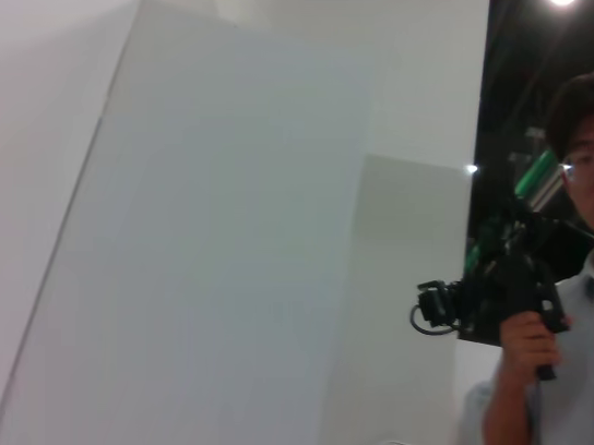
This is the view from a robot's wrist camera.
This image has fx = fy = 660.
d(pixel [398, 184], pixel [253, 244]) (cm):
120.1
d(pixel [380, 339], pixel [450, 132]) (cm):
71.7
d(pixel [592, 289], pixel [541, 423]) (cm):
22.5
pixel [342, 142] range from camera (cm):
95.5
